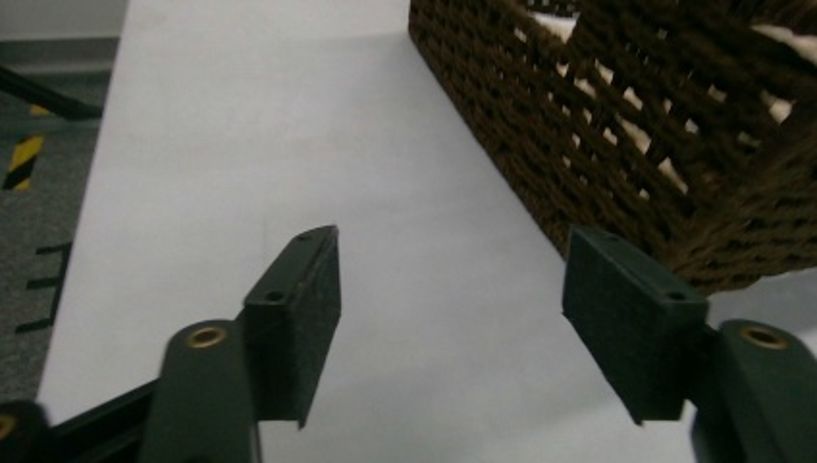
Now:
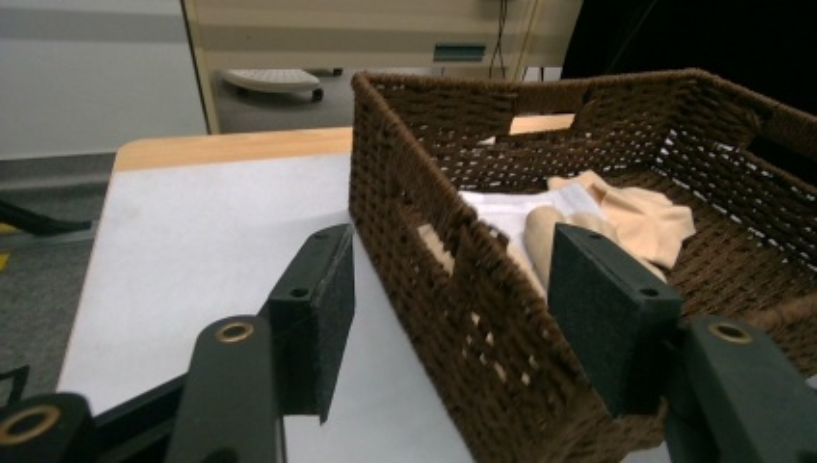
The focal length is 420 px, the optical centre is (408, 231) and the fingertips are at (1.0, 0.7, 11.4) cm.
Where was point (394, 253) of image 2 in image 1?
[475, 48]
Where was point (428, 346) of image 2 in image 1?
[519, 150]
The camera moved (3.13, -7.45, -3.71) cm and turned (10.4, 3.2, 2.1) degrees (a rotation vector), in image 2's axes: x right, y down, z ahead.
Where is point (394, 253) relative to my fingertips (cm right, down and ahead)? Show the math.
In image 1: (475, 48)
Lens distortion: small
Corrected for the turn = (475, 48) rotated by (-10.4, -3.2, -2.1) degrees = (443, 132)
Parallax in y = 132 - 253 = -121 px
Pixels from centre = 132 - 231 = -99 px
Depth = (focal length * move down - pixels from centre * move ahead) / parallax = (420 * (-7.45) - (-99) * (-3.71)) / (-121) = (-3129 - 367.29) / (-121) = -3496.29 / (-121) = 28.9 cm
Right of the camera = (x - centre x) * depth / focal length = (394 - 408) * 28.9 / 420 = -1.0 cm
Down from the camera = (y - centre y) * depth / focal length = (253 - 231) * 28.9 / 420 = 1.5 cm
Offset = (right, down, depth) - fingertips = (-1.0, 1.5, 28.9) - (1.0, 0.7, 11.4) = (-2.0, 0.8, 17.5) cm
If I closed now, would that point be between the fingertips? no
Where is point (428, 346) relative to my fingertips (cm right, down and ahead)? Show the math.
In image 1: (519, 150)
Lens distortion: small
Corrected for the turn = (519, 150) rotated by (-10.4, -3.2, -2.1) degrees = (491, 224)
Parallax in y = 224 - 346 = -122 px
Pixels from centre = 224 - 231 = -7 px
Depth = (focal length * move down - pixels from centre * move ahead) / parallax = (420 * (-7.45) - (-7) * (-3.71)) / (-122) = (-3129 - 25.97) / (-122) = -3154.97 / (-122) = 25.9 cm
Right of the camera = (x - centre x) * depth / focal length = (428 - 408) * 25.9 / 420 = 1.2 cm
Down from the camera = (y - centre y) * depth / focal length = (346 - 231) * 25.9 / 420 = 7.1 cm
Offset = (right, down, depth) - fingertips = (1.2, 7.1, 25.9) - (1.0, 0.7, 11.4) = (0.2, 6.4, 14.5) cm
If I closed now, would that point be between the fingertips? no
